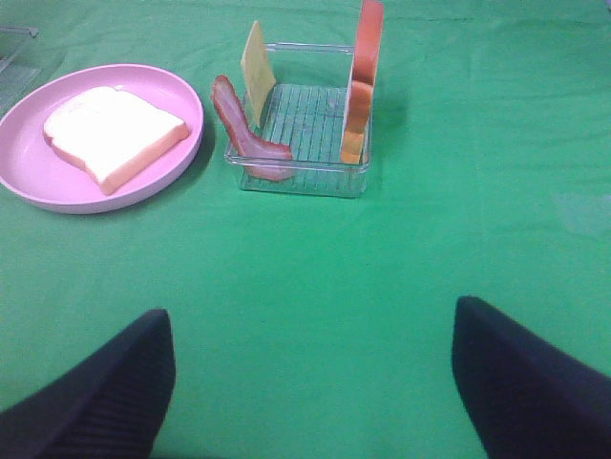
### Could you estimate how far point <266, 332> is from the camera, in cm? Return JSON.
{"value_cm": 37.0}

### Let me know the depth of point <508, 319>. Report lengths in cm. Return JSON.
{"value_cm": 10.2}

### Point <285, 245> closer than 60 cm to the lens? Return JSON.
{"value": true}

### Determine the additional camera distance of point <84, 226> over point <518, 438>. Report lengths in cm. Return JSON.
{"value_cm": 34.7}

